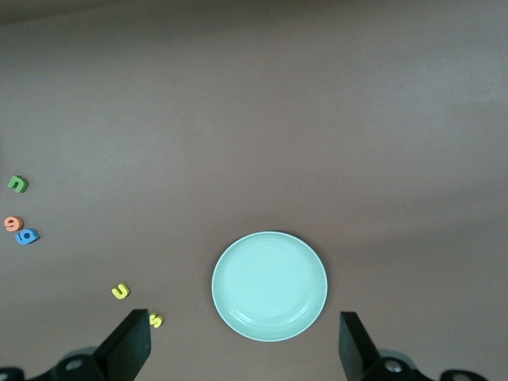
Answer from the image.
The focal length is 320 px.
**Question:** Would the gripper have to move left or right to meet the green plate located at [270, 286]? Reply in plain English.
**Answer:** From the hand's current position, the green plate located at [270, 286] is to the right.

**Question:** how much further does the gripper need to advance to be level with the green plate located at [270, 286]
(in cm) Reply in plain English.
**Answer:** The fingertips would draw level with the green plate located at [270, 286] after a forward move of 39.5 centimeters.

